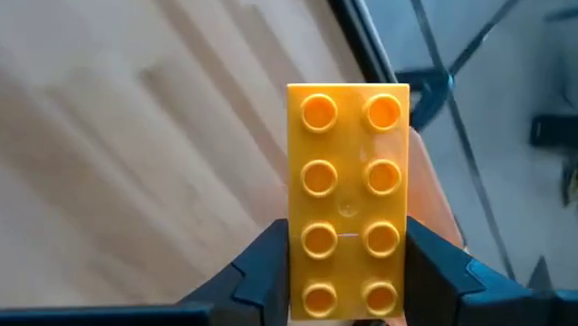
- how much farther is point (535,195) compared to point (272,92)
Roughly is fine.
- ~227 centimetres.
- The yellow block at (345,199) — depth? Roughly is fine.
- ~9 centimetres.
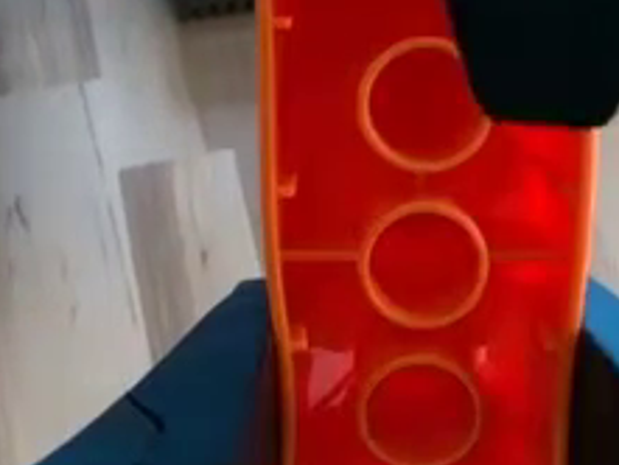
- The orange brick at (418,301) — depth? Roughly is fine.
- ~9 centimetres.
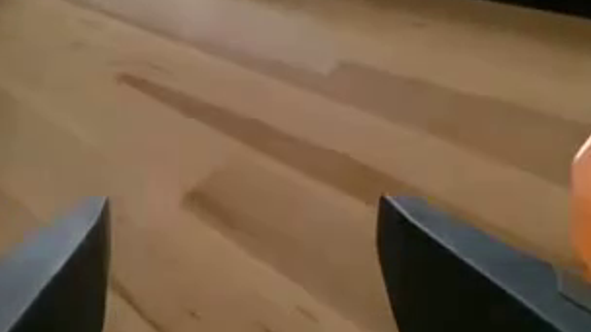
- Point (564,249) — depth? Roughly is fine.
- ~23 centimetres.
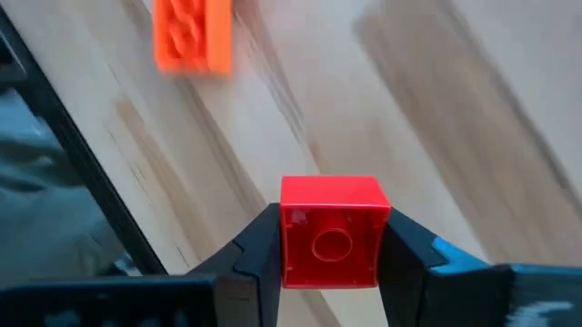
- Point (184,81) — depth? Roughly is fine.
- ~17 centimetres.
